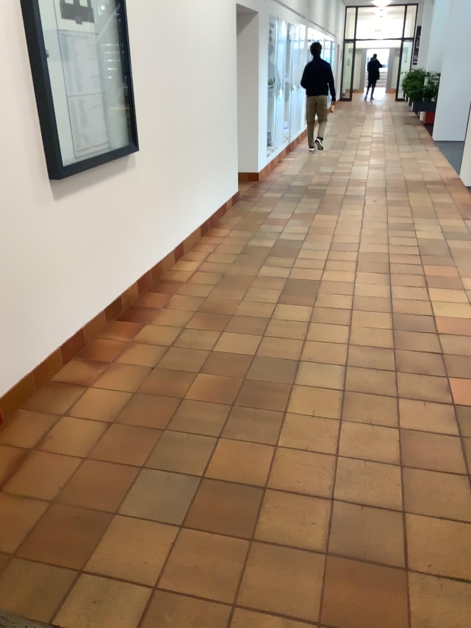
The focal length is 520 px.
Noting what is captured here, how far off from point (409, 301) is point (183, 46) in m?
2.73

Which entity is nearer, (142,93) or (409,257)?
(142,93)

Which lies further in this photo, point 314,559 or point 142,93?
point 142,93

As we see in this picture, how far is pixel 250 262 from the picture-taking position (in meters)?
4.31

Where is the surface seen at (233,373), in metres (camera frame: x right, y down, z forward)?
(-0.01, 0.35, 2.76)

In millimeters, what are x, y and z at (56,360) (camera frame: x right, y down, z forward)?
(-947, 284, 2770)

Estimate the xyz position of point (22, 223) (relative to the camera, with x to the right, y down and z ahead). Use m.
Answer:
(-0.97, -0.38, 2.39)

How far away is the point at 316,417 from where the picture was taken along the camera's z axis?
2.39m

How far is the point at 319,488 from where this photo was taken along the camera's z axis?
197 centimetres

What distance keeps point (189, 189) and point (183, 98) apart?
76 centimetres

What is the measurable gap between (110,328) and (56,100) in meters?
1.34

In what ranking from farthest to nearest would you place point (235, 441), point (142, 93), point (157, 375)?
point (142, 93)
point (157, 375)
point (235, 441)

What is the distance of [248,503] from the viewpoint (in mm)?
1910

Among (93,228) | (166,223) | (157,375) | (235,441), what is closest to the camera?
(235,441)

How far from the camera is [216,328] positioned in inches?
127

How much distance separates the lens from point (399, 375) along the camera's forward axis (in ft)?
8.89

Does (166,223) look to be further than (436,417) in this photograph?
Yes

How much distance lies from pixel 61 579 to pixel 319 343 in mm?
1858

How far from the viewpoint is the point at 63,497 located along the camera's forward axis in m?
1.94

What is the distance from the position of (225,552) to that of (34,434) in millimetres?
1058

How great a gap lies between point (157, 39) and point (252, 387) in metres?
2.65

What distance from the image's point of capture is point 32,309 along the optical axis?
2.53 meters

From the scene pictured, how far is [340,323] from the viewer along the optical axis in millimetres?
3262
